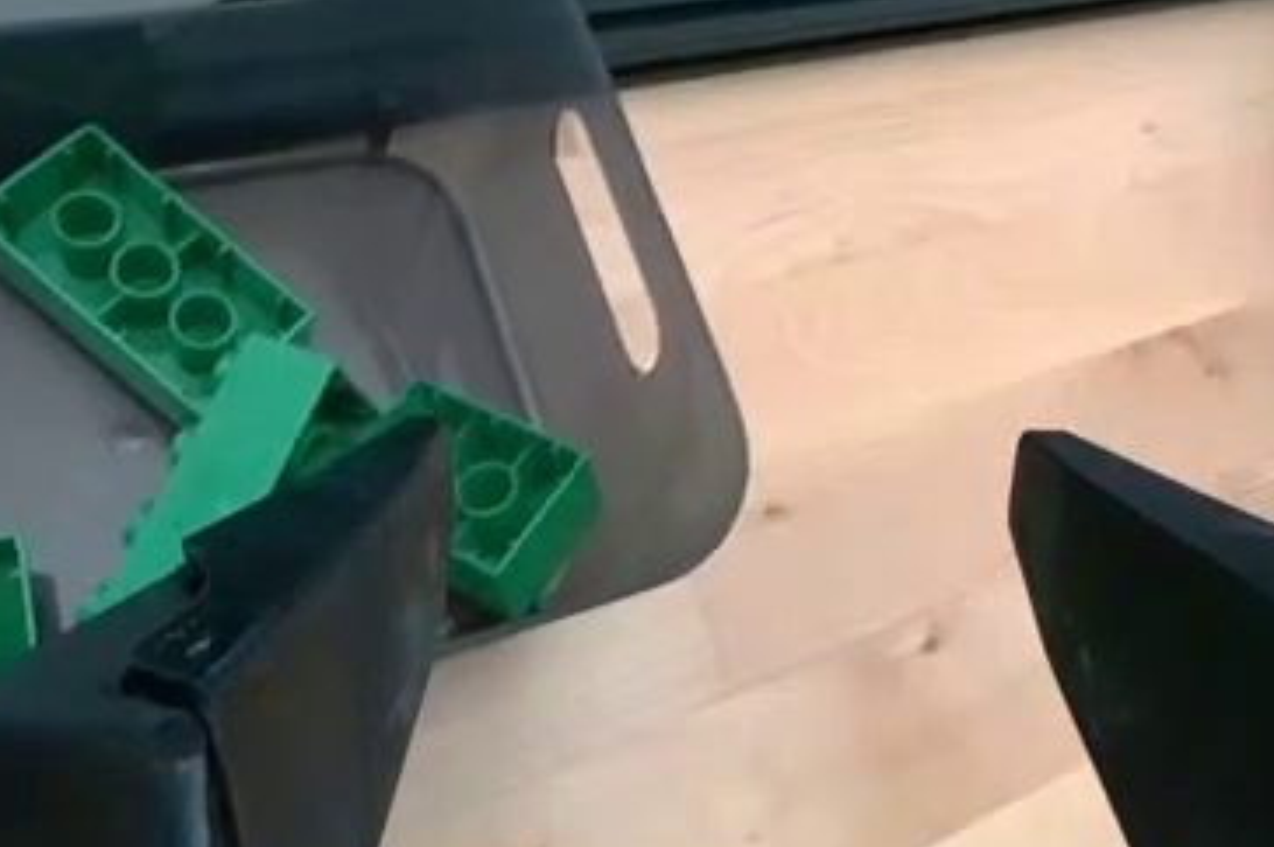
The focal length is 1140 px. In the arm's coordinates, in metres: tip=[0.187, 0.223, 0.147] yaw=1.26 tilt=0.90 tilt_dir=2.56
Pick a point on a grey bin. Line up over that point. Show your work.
Grey bin: pixel (565, 75)
Going straight down, the gripper lands at: (455, 731)
Error right in the image ≈ 0.000 m
Error up in the image ≈ 0.115 m
Image right, in the arm's axes = (cos(yaw), sin(yaw)) = (cos(1.26), sin(1.26)) = (0.306, 0.952)
Image up, in the arm's axes = (-sin(yaw), cos(yaw)) = (-0.952, 0.306)
Move = error right × image right + error up × image up = 0.000 × (0.306, 0.952) + 0.115 × (-0.952, 0.306) = (-0.109, 0.035) m
Target = tip + move = (0.187, 0.223) + (-0.109, 0.035) = (0.078, 0.258) m
Length of the move = √((-0.109)² + 0.035²) = 0.114 m
Lined up before the move (within 0.02 m)? 0.114 ≥ 0.02, so no
